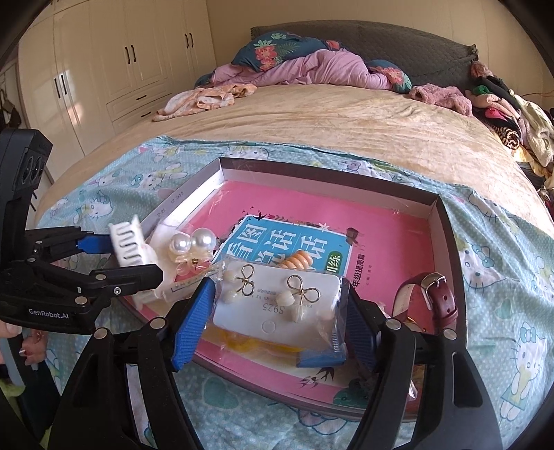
<question>From where this photo was taken, how far away is the point at column 284, row 210?</question>
<answer>24.5 cm.</answer>
<question>Say how far the point at column 210, row 312 is from the point at column 318, row 111.</question>
<answer>62.3 cm.</answer>
<question>what depth is the point at column 318, row 111 at</question>
<answer>56.2 cm.</answer>
<question>Range to the point at column 448, row 227?</question>
<answer>16.0 cm.</answer>
<question>How far is the point at column 313, row 357 from where the picture was taken?</question>
<answer>10.8 cm.</answer>
<question>From the camera, how far is the point at column 170, row 71?</question>
<answer>167.3 cm.</answer>
<question>dist the point at column 313, row 357 to the point at column 448, row 227?</question>
<answer>17.6 cm.</answer>
<question>Checking: how far is the point at column 210, row 312 from my camera right now?</question>
<answer>10.4 cm.</answer>
